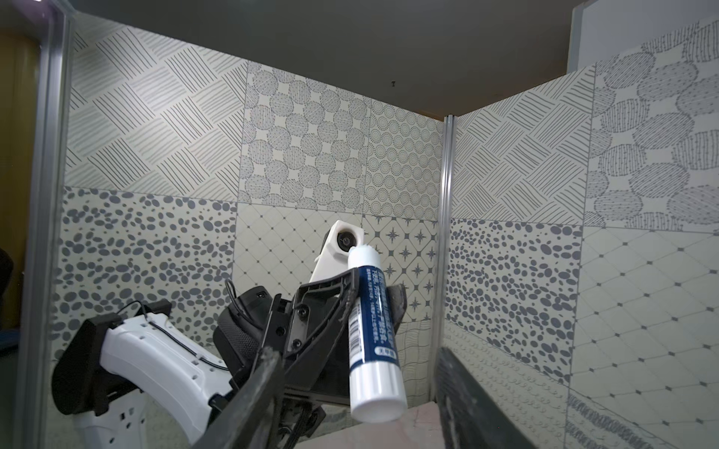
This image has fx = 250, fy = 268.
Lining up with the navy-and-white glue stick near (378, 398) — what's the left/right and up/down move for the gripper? right: 0.3 inches, down: 0.9 inches
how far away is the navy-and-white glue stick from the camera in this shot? 4.2 inches
